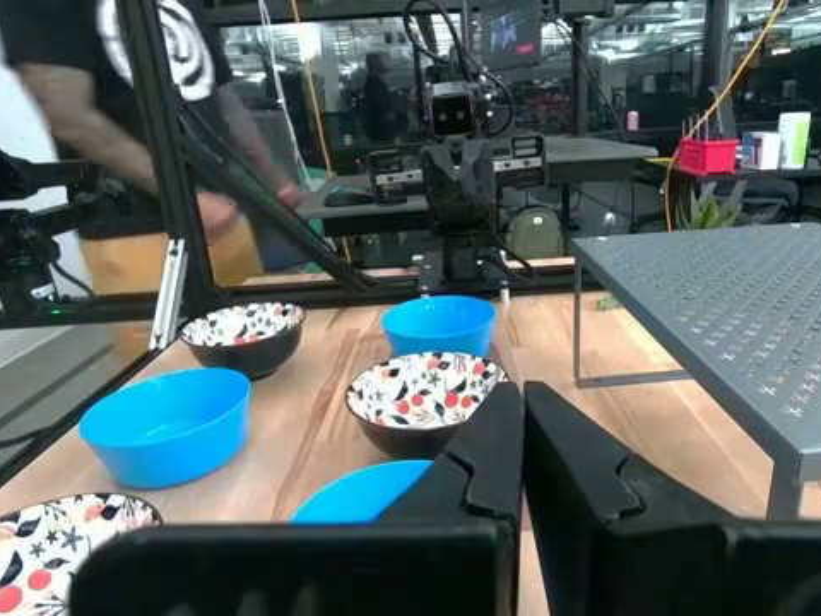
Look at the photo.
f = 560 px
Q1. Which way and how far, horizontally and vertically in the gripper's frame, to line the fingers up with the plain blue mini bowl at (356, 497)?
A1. Left 7.8 cm / down 15.7 cm.

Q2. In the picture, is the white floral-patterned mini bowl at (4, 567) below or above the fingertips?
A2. Below.

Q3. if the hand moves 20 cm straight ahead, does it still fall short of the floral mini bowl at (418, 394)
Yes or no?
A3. Yes.

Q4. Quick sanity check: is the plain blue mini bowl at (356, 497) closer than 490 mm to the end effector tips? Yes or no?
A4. Yes.

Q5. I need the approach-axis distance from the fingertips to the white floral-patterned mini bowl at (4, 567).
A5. 12.2 cm.

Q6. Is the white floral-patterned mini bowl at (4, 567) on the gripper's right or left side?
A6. Left.

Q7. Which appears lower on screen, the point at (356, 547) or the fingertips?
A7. The point at (356, 547).

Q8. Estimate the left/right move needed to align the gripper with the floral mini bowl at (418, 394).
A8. Left 5.6 cm.

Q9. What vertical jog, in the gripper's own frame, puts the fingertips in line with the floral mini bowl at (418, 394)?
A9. Down 17.0 cm.

